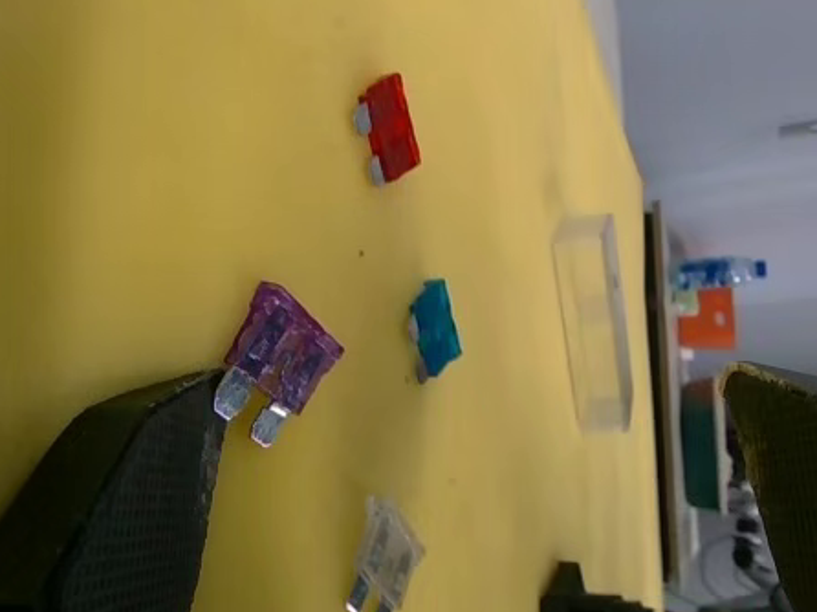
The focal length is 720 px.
- proximity winner the red fuse @ (381, 112) vs the purple fuse @ (281, 354): The purple fuse
- the red fuse @ (381, 112) longest visible dimension: 0.020 m
- distance from the red fuse @ (381, 112) to the purple fuse @ (281, 354): 0.062 m
